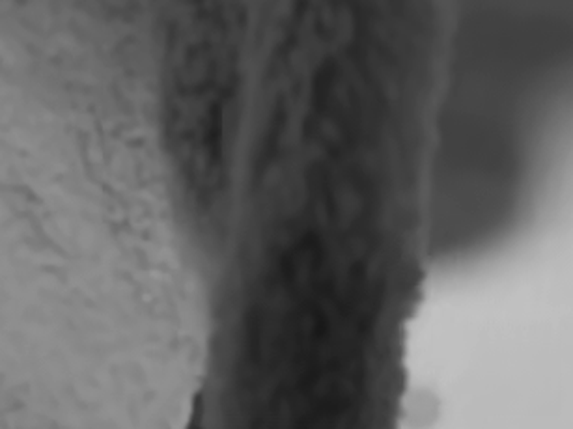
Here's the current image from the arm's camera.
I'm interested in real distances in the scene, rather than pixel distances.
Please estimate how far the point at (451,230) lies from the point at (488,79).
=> 2.3 centimetres
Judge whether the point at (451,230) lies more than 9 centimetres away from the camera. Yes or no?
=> yes
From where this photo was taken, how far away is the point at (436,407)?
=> 16.9 centimetres
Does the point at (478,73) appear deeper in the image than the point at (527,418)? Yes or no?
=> no
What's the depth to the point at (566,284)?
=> 15.2 centimetres
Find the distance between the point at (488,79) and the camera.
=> 13.9 centimetres
